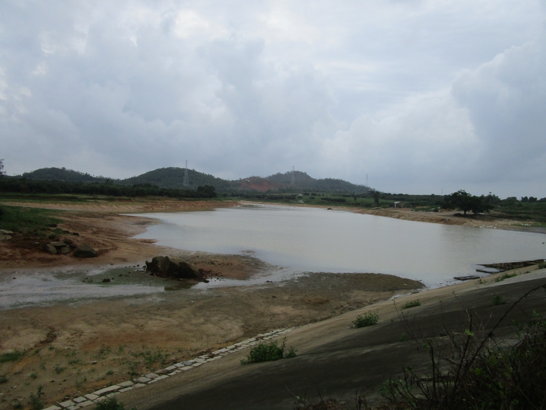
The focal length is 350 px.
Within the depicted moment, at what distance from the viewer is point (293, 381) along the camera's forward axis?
5.73 metres

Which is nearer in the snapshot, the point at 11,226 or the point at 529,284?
the point at 529,284

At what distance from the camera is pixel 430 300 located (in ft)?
40.2

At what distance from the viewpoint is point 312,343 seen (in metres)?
8.66

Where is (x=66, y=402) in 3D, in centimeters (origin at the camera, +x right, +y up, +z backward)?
(-382, -365, -656)

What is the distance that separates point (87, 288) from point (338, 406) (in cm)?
1383

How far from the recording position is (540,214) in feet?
235

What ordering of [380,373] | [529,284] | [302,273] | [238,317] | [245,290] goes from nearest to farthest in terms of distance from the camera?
[380,373] → [529,284] → [238,317] → [245,290] → [302,273]

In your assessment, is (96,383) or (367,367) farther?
(96,383)

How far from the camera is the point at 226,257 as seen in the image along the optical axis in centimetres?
2433

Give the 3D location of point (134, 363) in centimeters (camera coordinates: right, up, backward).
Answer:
(-324, -372, -830)

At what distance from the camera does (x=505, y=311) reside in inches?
278

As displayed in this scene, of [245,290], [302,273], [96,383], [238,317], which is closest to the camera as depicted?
[96,383]

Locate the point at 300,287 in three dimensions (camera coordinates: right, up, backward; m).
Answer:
(1.38, -4.10, -17.56)

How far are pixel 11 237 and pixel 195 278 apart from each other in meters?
11.2

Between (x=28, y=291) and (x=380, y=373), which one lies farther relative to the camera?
(x=28, y=291)

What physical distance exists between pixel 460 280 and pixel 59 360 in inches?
781

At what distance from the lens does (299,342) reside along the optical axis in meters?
9.28

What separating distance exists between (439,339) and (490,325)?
1.25 m

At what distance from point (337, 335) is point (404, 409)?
18.9 ft

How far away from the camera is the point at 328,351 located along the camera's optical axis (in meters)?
7.19

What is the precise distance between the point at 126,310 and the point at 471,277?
62.1 ft

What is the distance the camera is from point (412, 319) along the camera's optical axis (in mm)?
8719
